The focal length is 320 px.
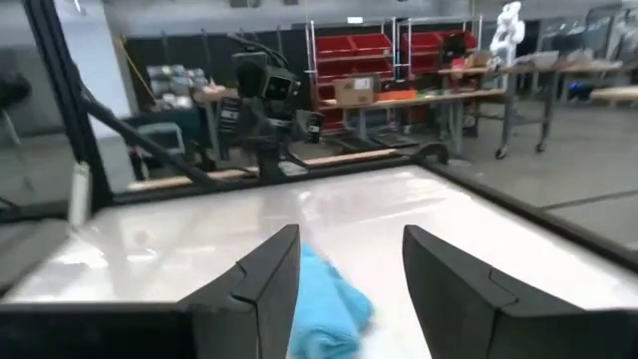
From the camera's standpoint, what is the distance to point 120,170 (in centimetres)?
327.2

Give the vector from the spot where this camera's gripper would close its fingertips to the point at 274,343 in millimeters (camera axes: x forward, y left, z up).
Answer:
(-30, 22, -22)

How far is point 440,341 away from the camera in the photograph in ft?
0.258

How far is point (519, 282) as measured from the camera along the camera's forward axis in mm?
67

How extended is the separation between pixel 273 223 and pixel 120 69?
13.281ft

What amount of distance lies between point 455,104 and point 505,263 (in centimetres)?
328.5

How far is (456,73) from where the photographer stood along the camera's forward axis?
11.180 feet

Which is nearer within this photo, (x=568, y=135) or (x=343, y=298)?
(x=343, y=298)

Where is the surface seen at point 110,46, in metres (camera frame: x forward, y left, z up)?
(3.661, 2.413, 1.538)

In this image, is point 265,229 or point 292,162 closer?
point 265,229

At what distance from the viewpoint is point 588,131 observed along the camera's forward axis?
147.91 inches

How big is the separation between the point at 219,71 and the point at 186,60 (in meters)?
0.367

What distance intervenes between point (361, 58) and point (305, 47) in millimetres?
668

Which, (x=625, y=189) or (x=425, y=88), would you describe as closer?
(x=625, y=189)

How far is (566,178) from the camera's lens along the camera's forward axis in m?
2.533

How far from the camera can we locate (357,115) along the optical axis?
3.165m

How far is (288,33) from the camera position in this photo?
147.35 inches

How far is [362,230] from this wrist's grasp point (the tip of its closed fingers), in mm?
394

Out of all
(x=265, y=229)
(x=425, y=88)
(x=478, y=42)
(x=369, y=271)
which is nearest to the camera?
(x=369, y=271)

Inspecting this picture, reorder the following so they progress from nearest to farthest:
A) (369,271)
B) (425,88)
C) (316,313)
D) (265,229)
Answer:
(316,313) → (369,271) → (265,229) → (425,88)

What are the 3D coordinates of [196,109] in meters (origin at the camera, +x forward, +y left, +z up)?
(2.398, 0.921, 0.531)

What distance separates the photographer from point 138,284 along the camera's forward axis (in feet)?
1.350

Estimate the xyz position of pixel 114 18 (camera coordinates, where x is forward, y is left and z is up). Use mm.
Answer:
(3601, 2330, 1829)

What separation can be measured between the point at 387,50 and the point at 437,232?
3820mm

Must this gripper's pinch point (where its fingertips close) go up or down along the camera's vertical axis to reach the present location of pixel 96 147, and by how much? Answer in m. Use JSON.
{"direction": "up", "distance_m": 0.084}

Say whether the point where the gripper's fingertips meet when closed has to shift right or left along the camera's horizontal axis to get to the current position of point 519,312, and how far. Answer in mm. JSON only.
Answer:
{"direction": "right", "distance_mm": 24}

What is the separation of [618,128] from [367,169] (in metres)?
4.570
